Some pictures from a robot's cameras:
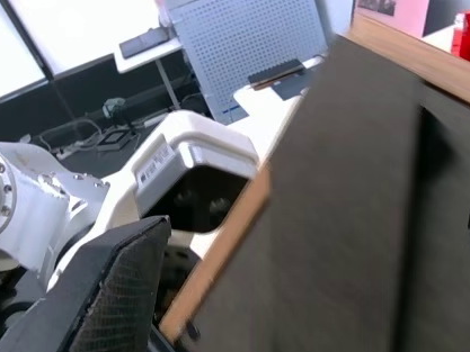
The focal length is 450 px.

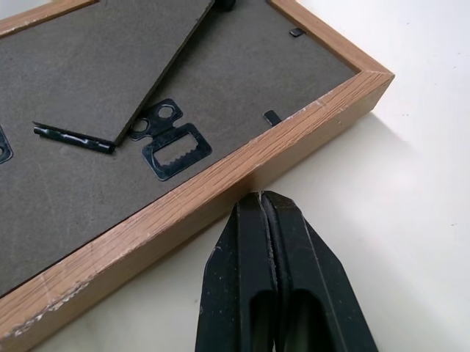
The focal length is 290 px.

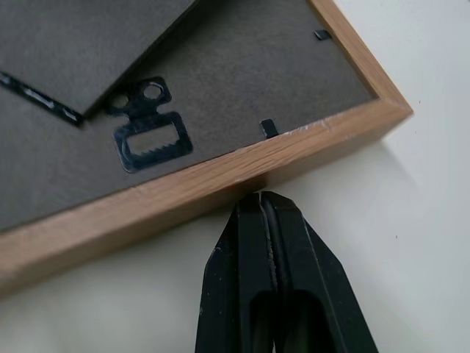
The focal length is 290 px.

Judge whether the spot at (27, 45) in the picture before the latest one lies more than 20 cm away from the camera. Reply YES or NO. NO
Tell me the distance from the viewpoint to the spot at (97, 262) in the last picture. Approximately 9.2 cm.
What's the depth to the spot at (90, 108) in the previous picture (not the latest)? I'd say 10.5 cm.
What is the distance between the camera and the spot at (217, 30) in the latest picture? Approximately 10.6 cm.
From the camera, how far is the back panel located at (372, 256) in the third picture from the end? Close to 12.7 cm.
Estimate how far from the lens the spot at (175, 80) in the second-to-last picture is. Roughly 11.6 cm from the viewpoint.
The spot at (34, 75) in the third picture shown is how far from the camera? About 8.8 cm.
